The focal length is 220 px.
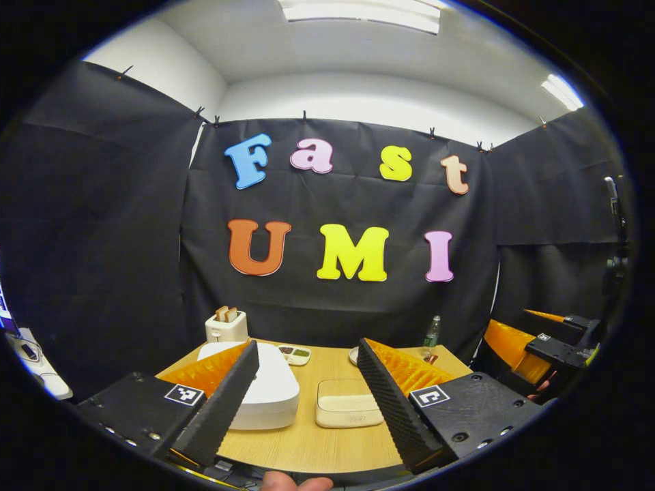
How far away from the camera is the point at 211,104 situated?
957 mm

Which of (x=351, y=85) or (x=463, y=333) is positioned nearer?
(x=463, y=333)

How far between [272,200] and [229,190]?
23.5 cm

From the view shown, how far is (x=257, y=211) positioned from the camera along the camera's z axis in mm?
985

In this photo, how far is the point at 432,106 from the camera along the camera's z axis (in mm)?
1018

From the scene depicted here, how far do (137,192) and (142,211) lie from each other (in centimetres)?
9.8

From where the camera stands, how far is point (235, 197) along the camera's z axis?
977 millimetres

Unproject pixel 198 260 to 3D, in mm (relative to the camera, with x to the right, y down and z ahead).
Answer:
(-617, 82, 908)

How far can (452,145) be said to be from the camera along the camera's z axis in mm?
949

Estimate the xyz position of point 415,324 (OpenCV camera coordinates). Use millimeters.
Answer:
(437, 441, 947)

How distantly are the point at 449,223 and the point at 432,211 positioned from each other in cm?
11.2

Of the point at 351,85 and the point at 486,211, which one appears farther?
the point at 351,85

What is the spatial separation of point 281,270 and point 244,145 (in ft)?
2.56

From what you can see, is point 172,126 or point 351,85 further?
point 351,85

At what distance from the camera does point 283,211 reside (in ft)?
3.26

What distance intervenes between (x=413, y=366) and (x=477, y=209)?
1.11 meters

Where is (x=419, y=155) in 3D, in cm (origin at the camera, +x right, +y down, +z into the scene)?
(49.7, -54.5, 99.3)

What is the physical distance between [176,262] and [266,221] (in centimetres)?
50.2

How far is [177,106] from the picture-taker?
0.69m

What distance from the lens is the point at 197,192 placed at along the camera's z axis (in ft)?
3.06

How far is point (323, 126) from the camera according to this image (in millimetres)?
1028
